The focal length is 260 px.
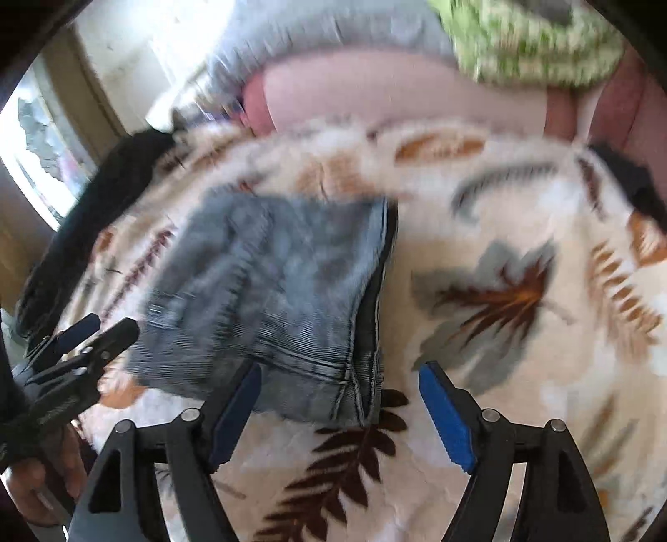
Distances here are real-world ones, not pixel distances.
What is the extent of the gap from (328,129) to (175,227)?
12.60 inches

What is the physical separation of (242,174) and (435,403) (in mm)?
426

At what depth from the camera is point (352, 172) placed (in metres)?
0.309

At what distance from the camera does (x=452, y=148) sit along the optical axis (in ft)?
1.015

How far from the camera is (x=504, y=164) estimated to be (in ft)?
0.884

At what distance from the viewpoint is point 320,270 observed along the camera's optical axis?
188 mm

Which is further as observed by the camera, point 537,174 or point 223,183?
point 223,183

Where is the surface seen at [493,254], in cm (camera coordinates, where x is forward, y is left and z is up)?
(20.3, -14.2, 3.4)

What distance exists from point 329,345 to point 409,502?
12.2 centimetres

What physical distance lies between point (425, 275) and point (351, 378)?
0.110 m

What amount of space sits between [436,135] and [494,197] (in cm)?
18.0

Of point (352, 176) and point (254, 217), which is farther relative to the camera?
point (352, 176)

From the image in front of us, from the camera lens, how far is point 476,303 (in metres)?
0.184

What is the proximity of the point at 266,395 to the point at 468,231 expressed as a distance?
22.6cm

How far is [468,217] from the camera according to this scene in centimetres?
23.2

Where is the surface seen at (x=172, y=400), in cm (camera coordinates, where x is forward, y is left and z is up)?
(18.7, 15.4, -10.1)

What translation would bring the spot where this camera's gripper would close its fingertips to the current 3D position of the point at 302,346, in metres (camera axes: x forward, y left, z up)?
(0.033, 0.024, 0.001)

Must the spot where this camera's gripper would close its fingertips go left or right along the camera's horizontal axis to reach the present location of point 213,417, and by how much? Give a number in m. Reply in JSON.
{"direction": "left", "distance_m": 0.041}

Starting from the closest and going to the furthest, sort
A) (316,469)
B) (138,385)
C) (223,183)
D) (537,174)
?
(316,469)
(138,385)
(537,174)
(223,183)

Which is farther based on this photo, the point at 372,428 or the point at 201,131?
the point at 201,131

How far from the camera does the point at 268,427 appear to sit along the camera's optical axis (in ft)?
0.541

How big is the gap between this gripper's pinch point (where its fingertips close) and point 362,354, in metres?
0.029

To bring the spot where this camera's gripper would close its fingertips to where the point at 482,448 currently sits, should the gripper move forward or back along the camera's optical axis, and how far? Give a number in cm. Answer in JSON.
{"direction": "back", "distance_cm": 7.2}

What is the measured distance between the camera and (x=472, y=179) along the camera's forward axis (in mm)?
263

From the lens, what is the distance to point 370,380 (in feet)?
0.488

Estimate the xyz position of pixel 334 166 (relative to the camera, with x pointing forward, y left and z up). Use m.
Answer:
(0.325, 0.004, 0.171)

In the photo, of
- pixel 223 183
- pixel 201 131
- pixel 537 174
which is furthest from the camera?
pixel 201 131
